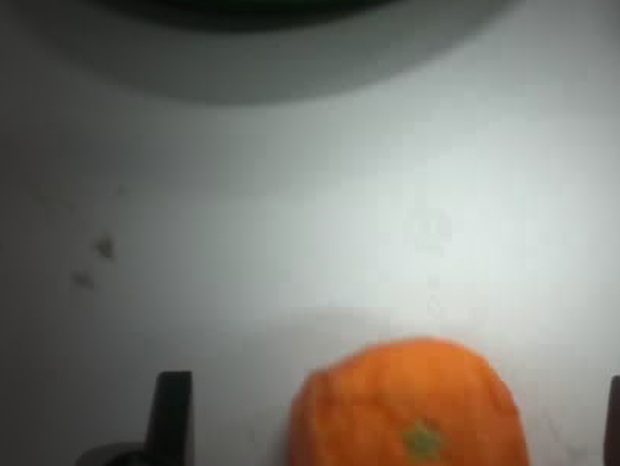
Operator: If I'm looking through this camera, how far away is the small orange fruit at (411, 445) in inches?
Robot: 8.2 in
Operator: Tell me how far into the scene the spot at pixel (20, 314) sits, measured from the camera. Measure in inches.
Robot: 10.4 in
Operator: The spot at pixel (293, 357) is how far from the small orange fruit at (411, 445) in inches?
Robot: 2.1 in
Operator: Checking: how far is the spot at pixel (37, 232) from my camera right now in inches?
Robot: 10.7 in
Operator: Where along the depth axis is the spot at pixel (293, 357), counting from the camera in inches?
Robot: 10.0 in
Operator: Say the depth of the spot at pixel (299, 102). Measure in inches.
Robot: 11.2 in
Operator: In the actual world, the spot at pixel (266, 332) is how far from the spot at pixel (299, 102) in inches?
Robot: 2.9 in
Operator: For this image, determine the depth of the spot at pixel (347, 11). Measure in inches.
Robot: 11.6 in
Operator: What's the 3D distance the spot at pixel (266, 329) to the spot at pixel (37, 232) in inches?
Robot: 3.0 in
